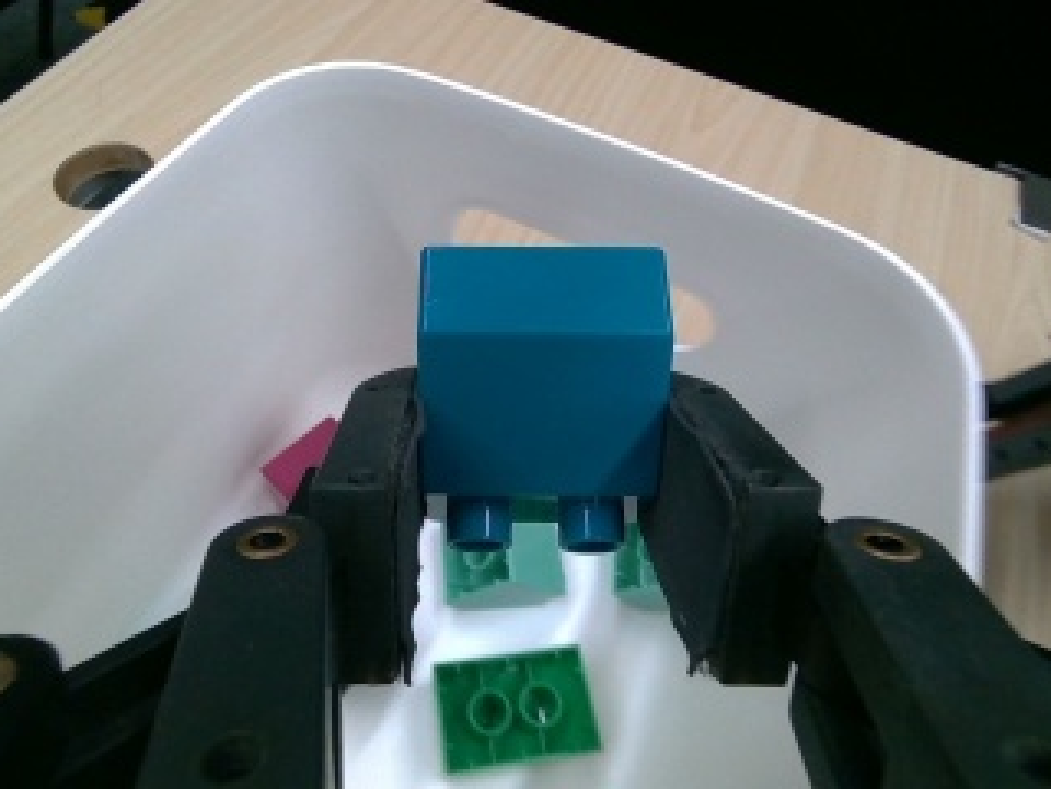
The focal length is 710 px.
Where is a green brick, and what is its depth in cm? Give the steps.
Pixel: (517, 715)
Endpoints: (442, 718), (589, 699)
Apparent size = √((589 − 442)² + (718 − 699)²) = 148 px
Real size ≈ 4.6 cm
Distance = focal length × real size ÷ apparent size = 710 × 4.6 ÷ 148 = 22.1 cm
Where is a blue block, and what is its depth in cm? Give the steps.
Pixel: (546, 330)
Endpoints: (418, 373), (668, 373)
Apparent size = 668 − 418 = 250 px
Real size ≈ 3.4 cm
Distance = focal length × real size ÷ apparent size = 710 × 3.4 ÷ 250 = 9.7 cm
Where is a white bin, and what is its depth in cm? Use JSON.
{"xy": [18, 504], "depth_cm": 15.9}
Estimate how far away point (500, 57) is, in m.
0.43
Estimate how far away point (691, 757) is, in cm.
21.2
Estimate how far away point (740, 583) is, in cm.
7.7
